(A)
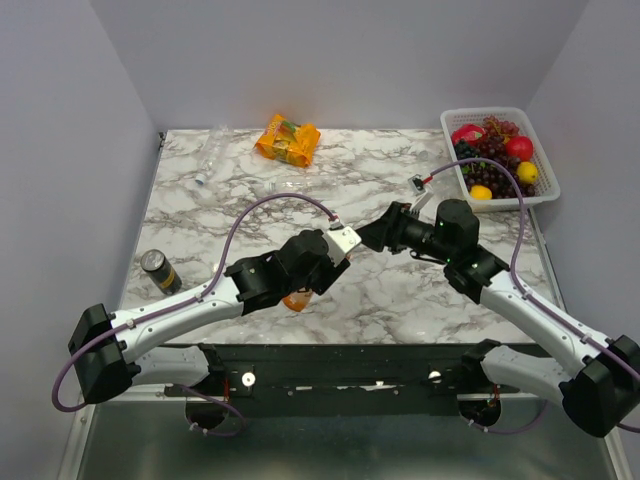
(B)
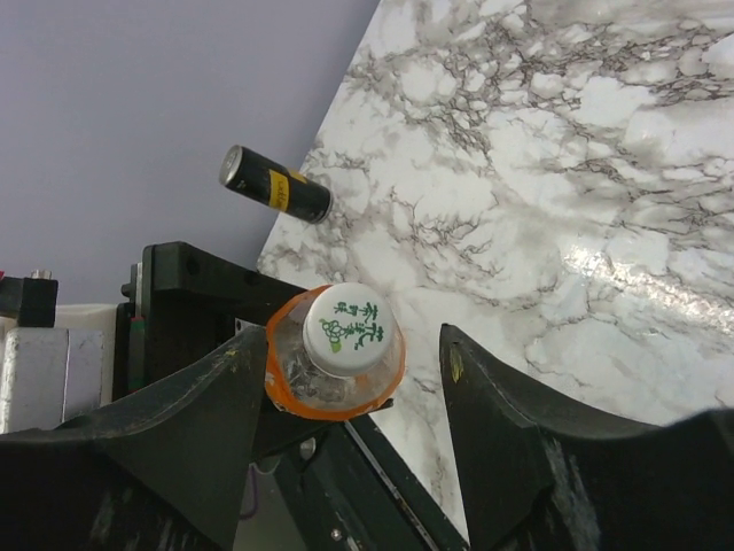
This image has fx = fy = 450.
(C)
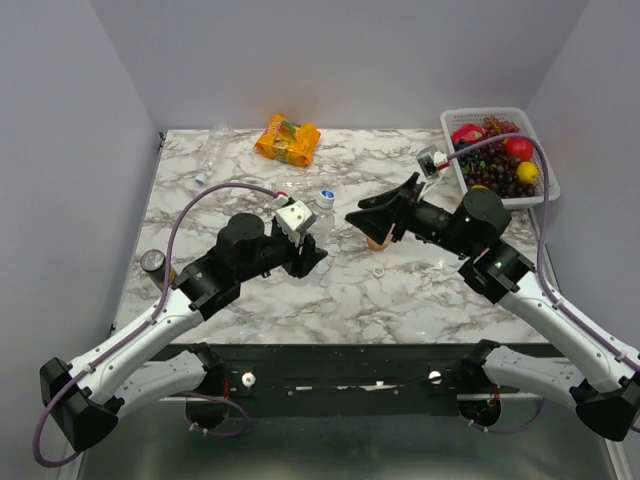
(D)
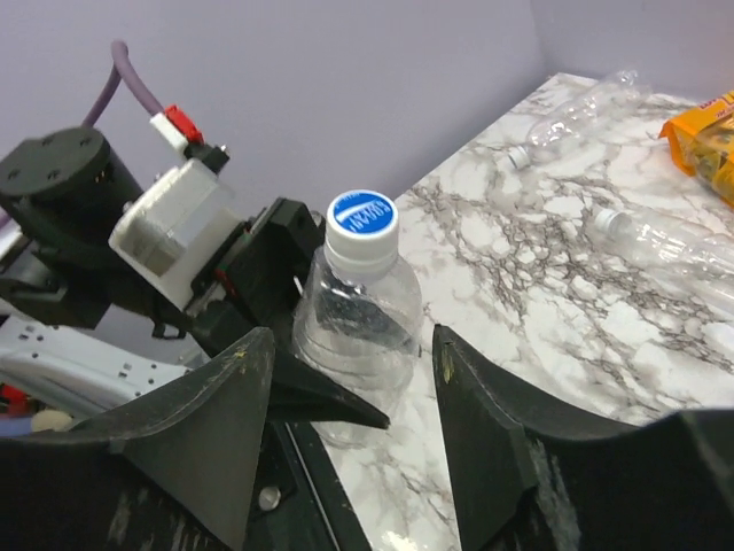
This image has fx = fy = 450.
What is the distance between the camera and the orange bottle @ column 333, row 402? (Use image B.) Maybe 0.183 m.
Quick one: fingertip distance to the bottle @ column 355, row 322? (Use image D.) Looks like 0.062 m.
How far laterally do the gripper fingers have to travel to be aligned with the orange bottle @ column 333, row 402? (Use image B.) Roughly 0.009 m left.
